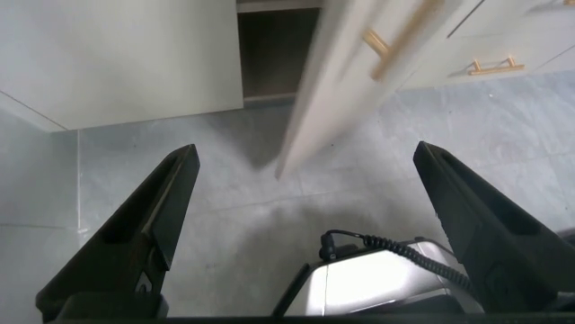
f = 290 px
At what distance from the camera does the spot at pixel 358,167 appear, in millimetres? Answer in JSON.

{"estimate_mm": 819}

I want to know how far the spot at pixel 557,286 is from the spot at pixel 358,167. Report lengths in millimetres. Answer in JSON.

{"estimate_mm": 765}

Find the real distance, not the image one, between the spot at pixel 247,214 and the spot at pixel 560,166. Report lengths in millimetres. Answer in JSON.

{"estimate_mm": 978}

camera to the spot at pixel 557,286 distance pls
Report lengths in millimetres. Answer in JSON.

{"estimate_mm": 67}

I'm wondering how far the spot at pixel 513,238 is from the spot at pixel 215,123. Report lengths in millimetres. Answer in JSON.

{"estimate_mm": 765}

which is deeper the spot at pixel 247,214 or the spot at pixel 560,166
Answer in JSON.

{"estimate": "spot at pixel 560,166"}

